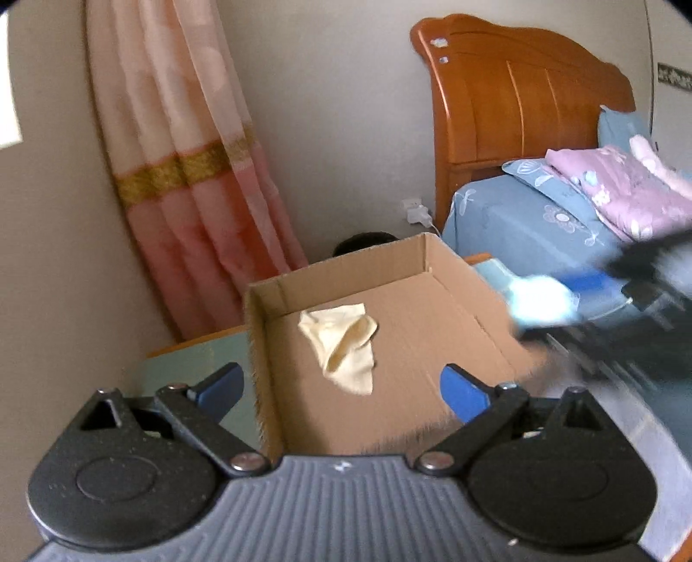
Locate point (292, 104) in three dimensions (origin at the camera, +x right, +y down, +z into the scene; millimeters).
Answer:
(-156, -591, 887)

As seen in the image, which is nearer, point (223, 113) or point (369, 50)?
point (223, 113)

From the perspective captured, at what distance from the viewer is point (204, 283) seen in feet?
2.090

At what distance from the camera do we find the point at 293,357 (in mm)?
365

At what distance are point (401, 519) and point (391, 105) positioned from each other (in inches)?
46.15

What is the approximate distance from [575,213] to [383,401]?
882 mm

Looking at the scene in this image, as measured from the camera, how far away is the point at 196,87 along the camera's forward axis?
47.1cm

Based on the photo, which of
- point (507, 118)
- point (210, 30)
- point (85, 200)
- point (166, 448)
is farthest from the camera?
point (507, 118)

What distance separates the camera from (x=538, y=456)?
5.4 centimetres

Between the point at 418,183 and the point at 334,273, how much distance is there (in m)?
0.922

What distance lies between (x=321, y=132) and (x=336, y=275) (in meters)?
0.748

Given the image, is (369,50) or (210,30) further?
(369,50)

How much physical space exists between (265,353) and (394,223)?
1.006 meters

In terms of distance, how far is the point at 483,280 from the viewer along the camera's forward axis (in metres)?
0.328

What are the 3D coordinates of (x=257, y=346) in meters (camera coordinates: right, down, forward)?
(-0.088, 0.058, 0.325)

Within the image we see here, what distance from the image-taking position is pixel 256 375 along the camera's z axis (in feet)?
0.909

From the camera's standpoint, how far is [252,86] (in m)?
0.812

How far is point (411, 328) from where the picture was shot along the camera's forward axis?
377 mm

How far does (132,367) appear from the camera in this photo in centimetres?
40.2

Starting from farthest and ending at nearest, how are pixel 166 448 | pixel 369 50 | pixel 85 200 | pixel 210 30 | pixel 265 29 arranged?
pixel 369 50
pixel 265 29
pixel 210 30
pixel 85 200
pixel 166 448

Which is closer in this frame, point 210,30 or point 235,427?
point 235,427

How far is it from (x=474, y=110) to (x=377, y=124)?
13.55 inches

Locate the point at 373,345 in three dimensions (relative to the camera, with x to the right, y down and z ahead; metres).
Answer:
(0.036, 0.061, 0.364)
